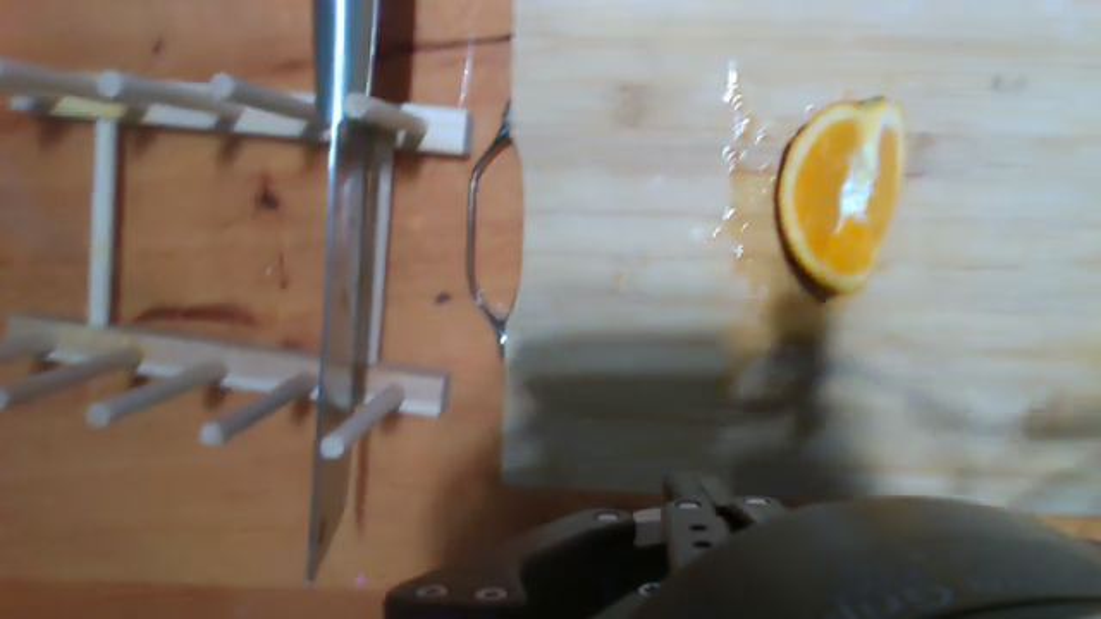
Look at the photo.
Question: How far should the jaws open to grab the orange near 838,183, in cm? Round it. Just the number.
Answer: 5

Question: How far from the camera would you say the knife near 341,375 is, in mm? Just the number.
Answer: 325

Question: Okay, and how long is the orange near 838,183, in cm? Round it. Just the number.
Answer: 7

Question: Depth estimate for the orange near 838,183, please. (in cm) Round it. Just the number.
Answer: 32

